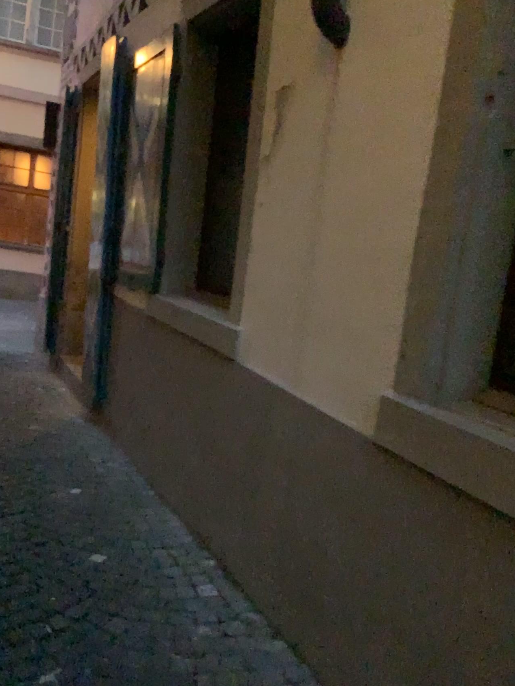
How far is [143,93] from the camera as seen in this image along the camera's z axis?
432 centimetres

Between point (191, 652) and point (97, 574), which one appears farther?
point (97, 574)

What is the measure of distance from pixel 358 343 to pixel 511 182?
66cm

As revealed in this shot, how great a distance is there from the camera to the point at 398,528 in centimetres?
183

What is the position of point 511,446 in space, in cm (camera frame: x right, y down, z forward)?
(58, 24, 149)

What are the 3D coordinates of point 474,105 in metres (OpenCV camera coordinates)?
(0.56, -0.61, 1.67)

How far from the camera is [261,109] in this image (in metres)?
2.72

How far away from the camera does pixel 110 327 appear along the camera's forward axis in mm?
4730

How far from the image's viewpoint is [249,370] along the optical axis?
2742 mm

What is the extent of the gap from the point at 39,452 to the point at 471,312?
10.3 feet

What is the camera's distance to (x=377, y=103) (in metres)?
2.04

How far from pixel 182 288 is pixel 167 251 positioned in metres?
0.25

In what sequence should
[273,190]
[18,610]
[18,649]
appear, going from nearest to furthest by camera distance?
1. [18,649]
2. [18,610]
3. [273,190]

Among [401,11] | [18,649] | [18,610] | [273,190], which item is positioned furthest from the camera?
[273,190]

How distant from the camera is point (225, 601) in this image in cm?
257

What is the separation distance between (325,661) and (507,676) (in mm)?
793

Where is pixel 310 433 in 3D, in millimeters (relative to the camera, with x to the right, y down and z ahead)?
(186, 320, 2275)

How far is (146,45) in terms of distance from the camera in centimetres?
432

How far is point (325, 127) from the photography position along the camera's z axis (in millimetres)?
2310

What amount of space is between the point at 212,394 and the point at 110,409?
1894 millimetres

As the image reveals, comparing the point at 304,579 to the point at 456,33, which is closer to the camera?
the point at 456,33

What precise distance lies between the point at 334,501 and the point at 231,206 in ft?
7.01

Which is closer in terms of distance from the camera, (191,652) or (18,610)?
(191,652)
